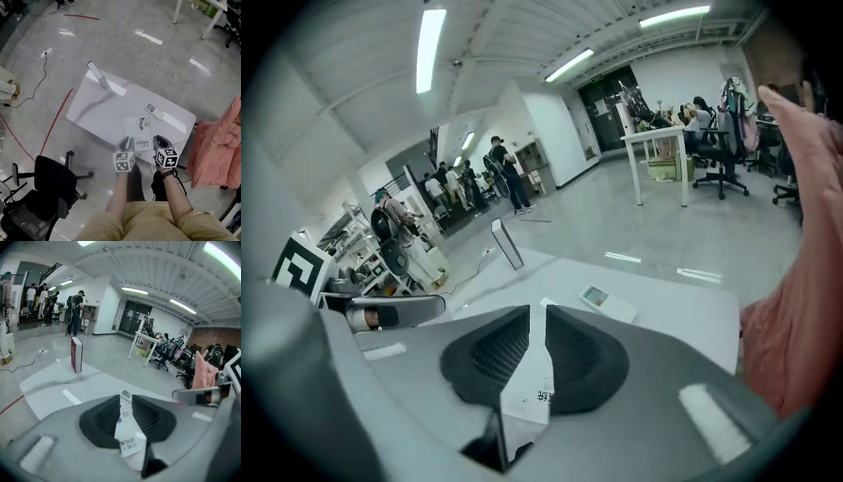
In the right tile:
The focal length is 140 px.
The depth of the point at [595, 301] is 34.4 cm.
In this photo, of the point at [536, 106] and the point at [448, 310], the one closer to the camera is the point at [448, 310].
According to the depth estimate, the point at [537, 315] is 40.8 cm from the camera.
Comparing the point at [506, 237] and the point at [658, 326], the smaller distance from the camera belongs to the point at [658, 326].
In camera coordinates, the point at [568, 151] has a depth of 329.6 cm.
